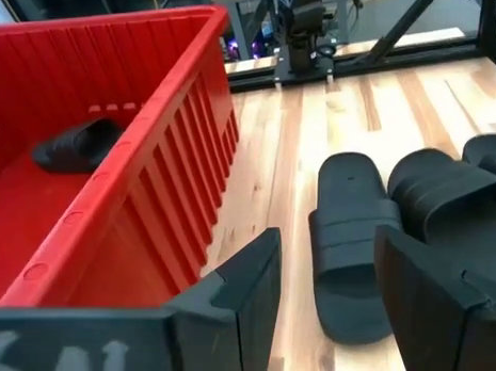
* **range to the bin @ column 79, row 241 from gripper tips:** 13 centimetres
